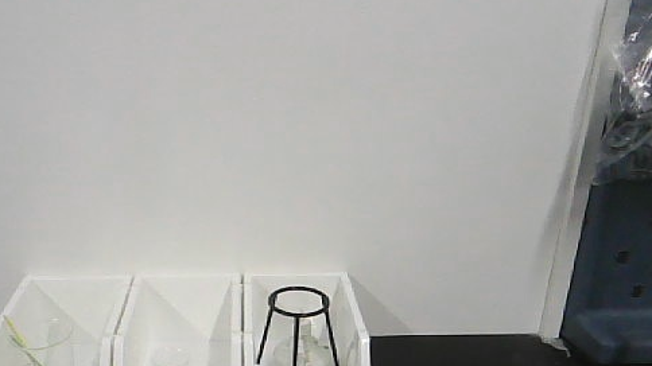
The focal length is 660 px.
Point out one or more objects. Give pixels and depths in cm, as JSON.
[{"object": "small glass beaker", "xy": [171, 363], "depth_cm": 94.2}, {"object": "blue-grey pegboard drying rack", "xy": [625, 306], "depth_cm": 99.6}, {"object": "plastic bag of pegs", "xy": [649, 116], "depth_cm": 82.1}, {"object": "black wire tripod stand", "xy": [323, 310], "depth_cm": 98.8}, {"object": "glass beaker with yellow rod", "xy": [49, 343], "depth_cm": 98.5}, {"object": "glass conical flask", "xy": [313, 365], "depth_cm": 91.0}]
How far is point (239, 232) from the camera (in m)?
0.96
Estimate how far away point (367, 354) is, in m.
0.81
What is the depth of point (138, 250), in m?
0.96
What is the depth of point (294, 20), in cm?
84.0
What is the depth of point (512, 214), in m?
0.96
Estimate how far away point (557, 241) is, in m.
0.98
